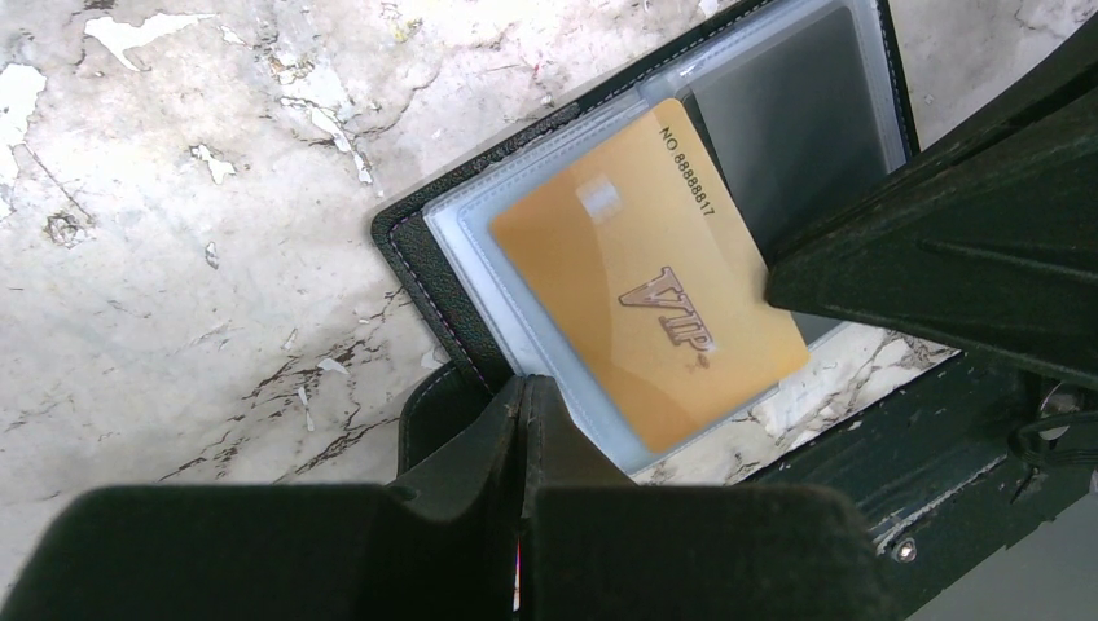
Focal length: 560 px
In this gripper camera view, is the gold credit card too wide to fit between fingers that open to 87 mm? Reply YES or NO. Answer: NO.
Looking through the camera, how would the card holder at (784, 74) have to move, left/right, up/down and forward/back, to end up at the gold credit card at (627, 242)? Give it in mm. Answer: Left: 42 mm, down: 45 mm, back: 6 mm.
